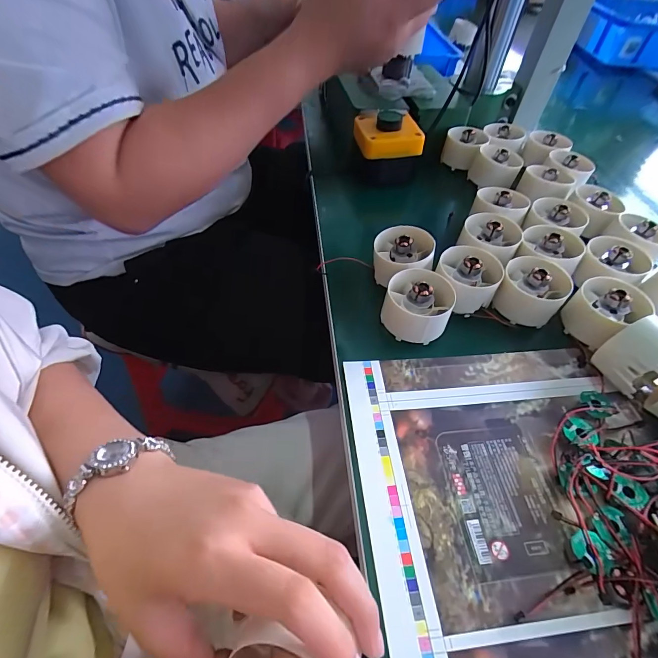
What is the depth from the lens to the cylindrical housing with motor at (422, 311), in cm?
29.7
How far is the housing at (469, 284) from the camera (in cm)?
31.7
